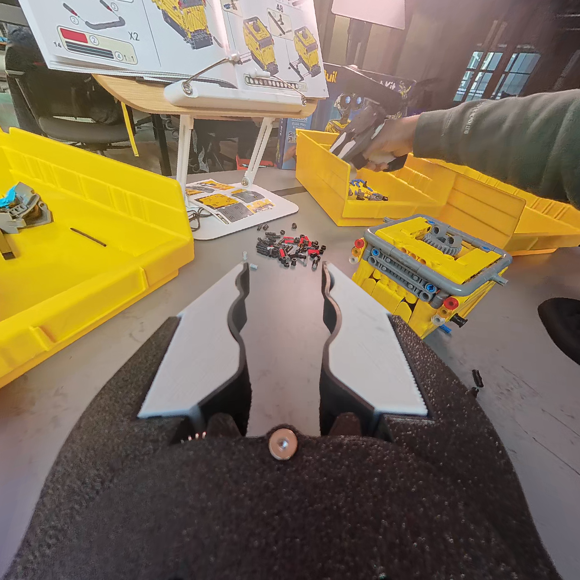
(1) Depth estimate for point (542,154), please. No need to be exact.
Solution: roughly 0.31 m
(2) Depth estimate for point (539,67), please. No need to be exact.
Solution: roughly 4.17 m
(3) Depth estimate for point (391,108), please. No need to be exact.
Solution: roughly 0.42 m
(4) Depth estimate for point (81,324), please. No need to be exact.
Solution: roughly 0.18 m
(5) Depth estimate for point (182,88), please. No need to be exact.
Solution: roughly 0.24 m
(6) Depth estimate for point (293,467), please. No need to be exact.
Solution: roughly 0.05 m
